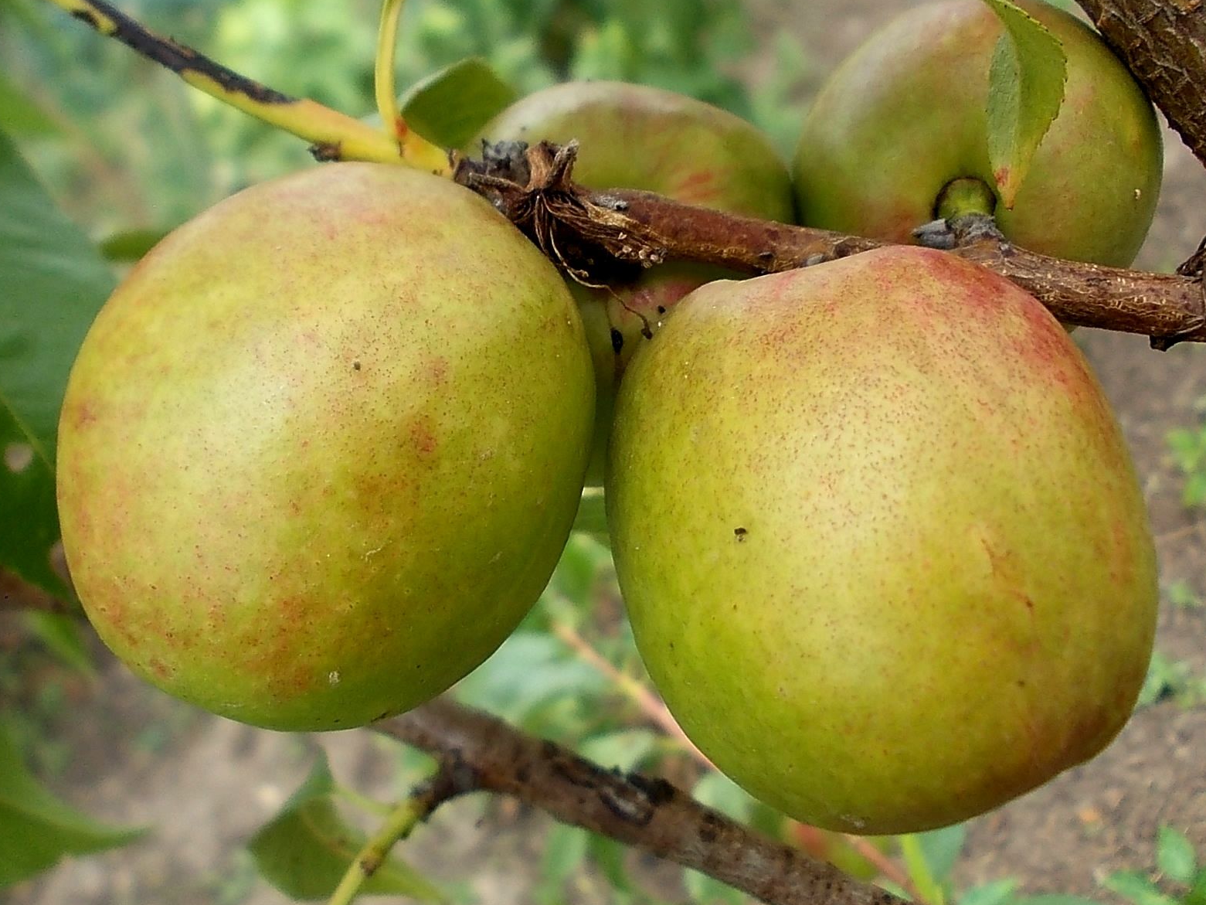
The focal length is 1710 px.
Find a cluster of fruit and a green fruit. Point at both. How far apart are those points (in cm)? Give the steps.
Cluster of fruit: at (725, 427), depth: about 17.3 cm
Green fruit: at (880, 542), depth: about 16.4 cm
Difference in the image plane: about 1.8 cm
Depth difference = 17.3 - 16.4 = 0.9 cm
Total distance = sqrt(difference in the image plane^2 + depth difference^2) = sqrt(1.8^2 + 0.9^2) = 2.0 cm
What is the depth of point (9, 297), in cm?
21.6
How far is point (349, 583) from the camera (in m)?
0.170
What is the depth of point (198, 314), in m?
0.174
